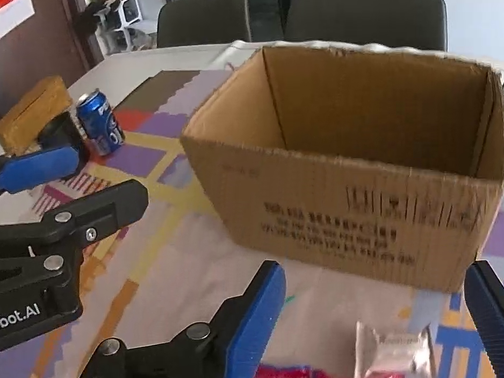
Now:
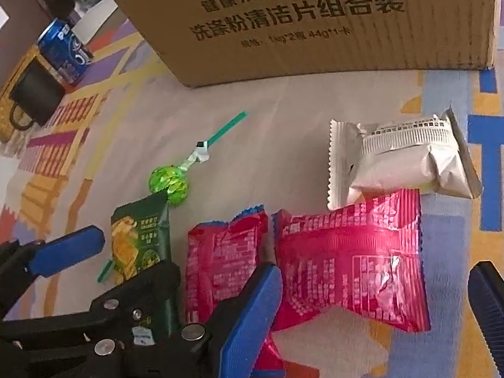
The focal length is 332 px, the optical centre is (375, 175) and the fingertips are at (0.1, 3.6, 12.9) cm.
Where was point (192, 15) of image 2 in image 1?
[265, 219]
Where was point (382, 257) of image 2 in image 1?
out of view
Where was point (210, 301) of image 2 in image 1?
out of view
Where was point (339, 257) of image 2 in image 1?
out of view
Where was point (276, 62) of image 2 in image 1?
[316, 258]
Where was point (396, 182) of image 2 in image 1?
[393, 370]
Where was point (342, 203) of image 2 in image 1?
out of view
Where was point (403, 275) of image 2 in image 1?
out of view
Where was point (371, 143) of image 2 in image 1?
[382, 349]
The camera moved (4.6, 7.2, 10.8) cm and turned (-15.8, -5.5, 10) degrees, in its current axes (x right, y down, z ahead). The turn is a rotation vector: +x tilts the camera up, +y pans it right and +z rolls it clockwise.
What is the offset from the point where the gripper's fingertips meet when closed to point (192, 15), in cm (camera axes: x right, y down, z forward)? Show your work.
Match in image 1: (265, 219)
Lens distortion: too large to triangulate
Depth ≈ 15.9 cm
Right of the camera ≈ -10.9 cm
Down from the camera ≈ -9.6 cm
Offset = (right, down, depth) - fingertips = (-10.9, -9.6, 15.9) - (0.1, 3.6, 12.9) = (-11.0, -13.2, 3.0) cm
Is that point where the fingertips would close? no
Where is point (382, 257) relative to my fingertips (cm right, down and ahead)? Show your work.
Match in image 1: out of view, so can't triangulate
Depth ≈ 11.8 cm
Right of the camera = (x - centre x) * depth / focal length = (382 - 375) * 11.8 / 332 = 0.2 cm
Down from the camera = (y - centre y) * depth / focal length = (257 - 175) * 11.8 / 332 = 2.9 cm
Offset = (right, down, depth) - fingertips = (0.2, 2.9, 11.8) - (0.1, 3.6, 12.9) = (0.1, -0.7, -1.1) cm
Is that point where the fingertips would close? yes
